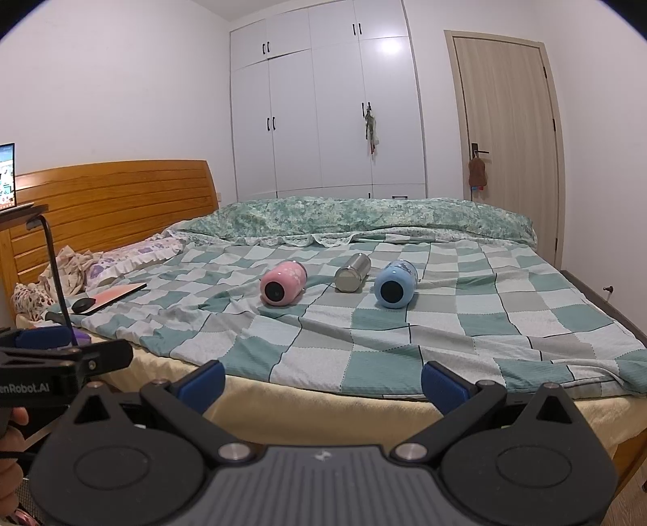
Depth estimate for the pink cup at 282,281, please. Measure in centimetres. Around 61 cm.
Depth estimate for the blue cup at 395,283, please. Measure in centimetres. Around 56 cm.
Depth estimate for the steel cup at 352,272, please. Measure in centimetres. Around 68 cm.
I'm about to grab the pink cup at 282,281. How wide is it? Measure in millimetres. I'd estimate 81 mm.
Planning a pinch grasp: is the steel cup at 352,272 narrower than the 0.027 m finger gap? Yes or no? No.
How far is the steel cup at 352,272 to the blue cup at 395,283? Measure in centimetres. About 15 cm apart.
